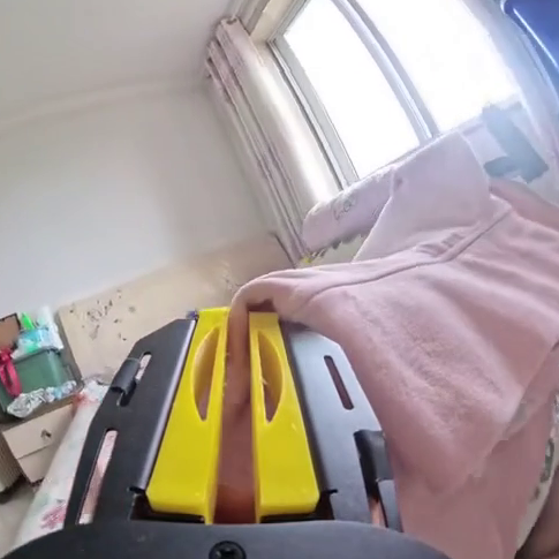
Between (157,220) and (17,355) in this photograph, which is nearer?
(17,355)

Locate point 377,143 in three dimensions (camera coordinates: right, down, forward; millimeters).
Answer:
(983, -1336, 3007)

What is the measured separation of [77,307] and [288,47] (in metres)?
3.738

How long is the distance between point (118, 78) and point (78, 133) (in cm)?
88.8

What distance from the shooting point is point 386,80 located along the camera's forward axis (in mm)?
2569

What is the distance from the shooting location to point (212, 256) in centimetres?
381.0

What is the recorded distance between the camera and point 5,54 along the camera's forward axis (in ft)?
6.644

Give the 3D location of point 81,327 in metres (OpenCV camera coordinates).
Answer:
(-2.041, 0.478, 2.915)

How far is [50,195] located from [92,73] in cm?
160.9

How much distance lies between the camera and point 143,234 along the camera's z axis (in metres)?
3.481

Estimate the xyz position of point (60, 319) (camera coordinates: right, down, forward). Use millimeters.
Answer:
(-2254, 389, 2837)

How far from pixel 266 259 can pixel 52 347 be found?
8.811 feet

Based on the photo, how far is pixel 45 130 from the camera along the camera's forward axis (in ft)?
10.081

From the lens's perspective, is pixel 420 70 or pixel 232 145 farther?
pixel 232 145

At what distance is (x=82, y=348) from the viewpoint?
2.851 metres

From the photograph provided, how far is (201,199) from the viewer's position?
3914mm

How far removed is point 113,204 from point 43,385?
2127 mm

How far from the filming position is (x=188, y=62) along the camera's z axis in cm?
377.3

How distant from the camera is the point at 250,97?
11.204 ft

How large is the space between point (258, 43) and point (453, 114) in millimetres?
2472

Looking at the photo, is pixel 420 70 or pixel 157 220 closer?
pixel 420 70
